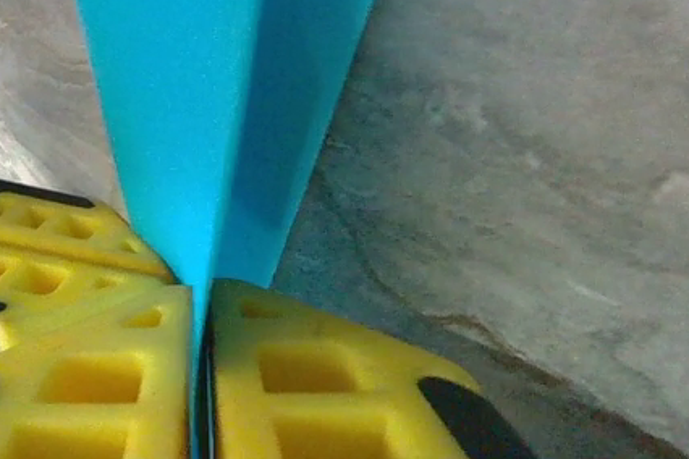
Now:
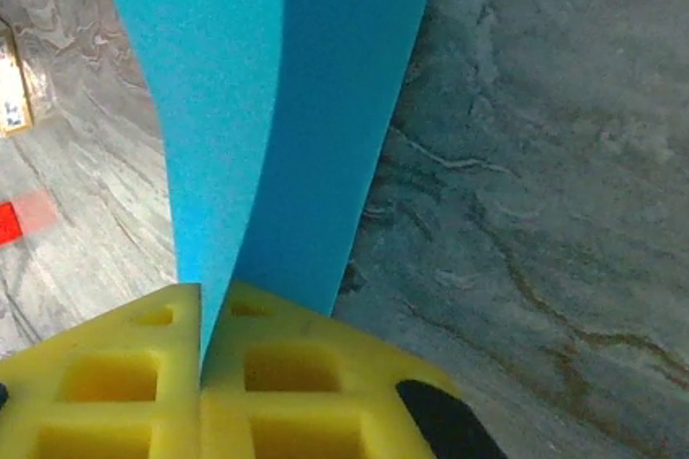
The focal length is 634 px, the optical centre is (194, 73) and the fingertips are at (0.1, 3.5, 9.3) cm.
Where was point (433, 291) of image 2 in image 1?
[294, 277]
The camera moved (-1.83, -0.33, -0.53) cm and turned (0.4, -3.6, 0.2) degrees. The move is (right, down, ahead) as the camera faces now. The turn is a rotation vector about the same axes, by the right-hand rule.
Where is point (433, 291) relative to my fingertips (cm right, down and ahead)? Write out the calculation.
Match in image 1: (294, 277)
Lens distortion: small
With the camera's turn undone = (294, 277) rotated by (-0.4, 3.6, -0.2) degrees = (336, 284)
Parallax in x = 336 - 433 = -97 px
Pixels from centre = 336 - 194 = 142 px
Depth = (focal length × move right - pixels from centre × move ahead) / parallax = (634 × (-1.83) - 142 × (-0.53)) / (-97) = (-1160.22 - (-75.26)) / (-97) = -1084.96 / (-97) = 11.2 cm
Right of the camera = (x - centre x) × depth / focal length = (433 - 194) × 11.2 / 634 = 4.2 cm
Down from the camera = (y - centre y) × depth / focal length = (291 - 73) × 11.2 / 634 = 3.9 cm
From the fingertips = (right, down, depth) - fingertips = (4.2, 3.9, 11.2) - (0.1, 3.5, 9.3) = (4.1, 0.4, 1.9) cm
Between the fingers? maybe
